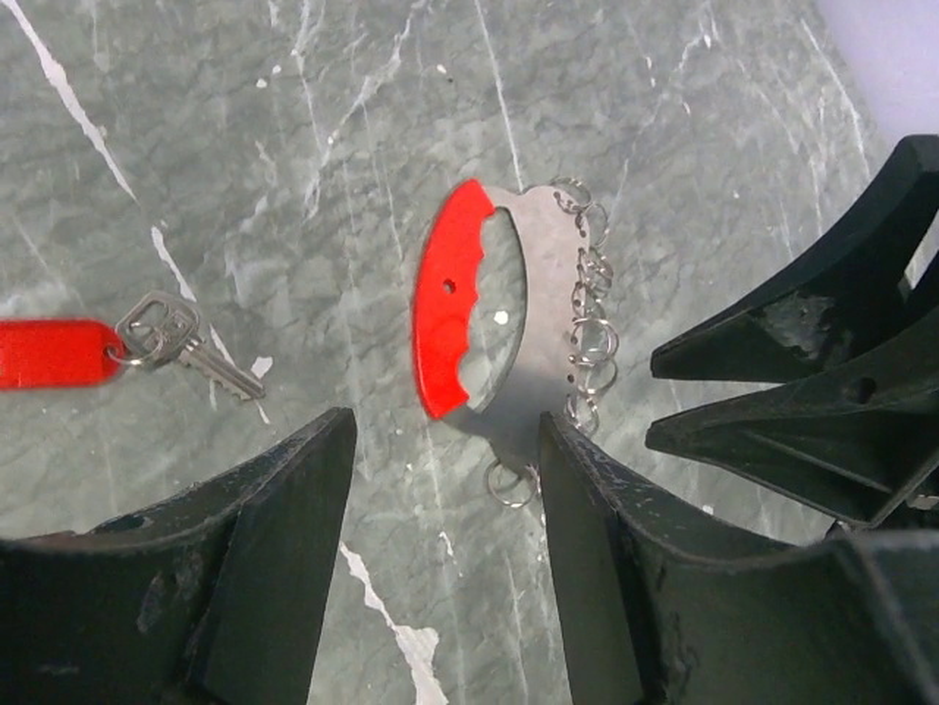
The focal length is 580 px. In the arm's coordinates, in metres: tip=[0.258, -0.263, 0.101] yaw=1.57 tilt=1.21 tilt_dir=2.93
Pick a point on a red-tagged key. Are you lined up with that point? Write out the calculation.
Red-tagged key: at (44, 353)
Spot straight below the gripper: (361, 462)
Gap right in the image ≈ -0.108 m
Gap up in the image ≈ 0.027 m
Image right, in the arm's axes = (cos(yaw), sin(yaw)) = (cos(1.57), sin(1.57)) = (0.001, 1.000)
Image up, in the arm's axes = (-sin(yaw), cos(yaw)) = (-1.000, 0.001)
Move = gap right * image right + gap up * image up = -0.108 * (0.001, 1.000) + 0.027 * (-1.000, 0.001) = (-0.027, -0.108) m
New position = tip + move = (0.258, -0.263) + (-0.027, -0.108) = (0.231, -0.371) m
Distance to move = sqrt((-0.027)^2 + (-0.108)^2) = 0.111 m
Lined up (within 0.02 m)? 0.111 >= 0.02, so no
